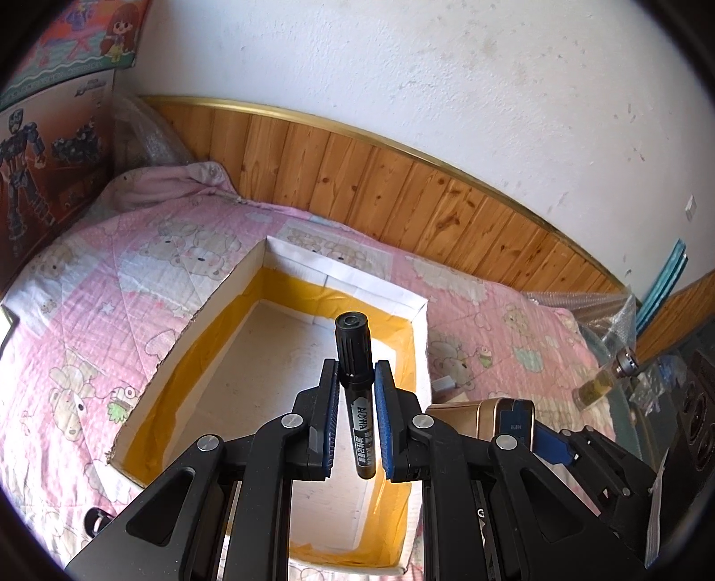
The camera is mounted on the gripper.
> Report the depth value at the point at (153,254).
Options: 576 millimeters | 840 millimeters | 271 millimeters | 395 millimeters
395 millimeters
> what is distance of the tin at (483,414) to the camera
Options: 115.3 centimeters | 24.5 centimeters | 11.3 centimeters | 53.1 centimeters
11.3 centimeters
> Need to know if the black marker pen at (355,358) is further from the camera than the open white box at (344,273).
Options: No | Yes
No
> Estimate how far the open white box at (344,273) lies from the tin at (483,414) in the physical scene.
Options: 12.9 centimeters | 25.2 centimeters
25.2 centimeters
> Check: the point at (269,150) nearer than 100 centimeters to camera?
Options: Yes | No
Yes
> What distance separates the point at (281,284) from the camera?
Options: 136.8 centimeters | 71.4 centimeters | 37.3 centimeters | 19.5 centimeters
37.3 centimeters
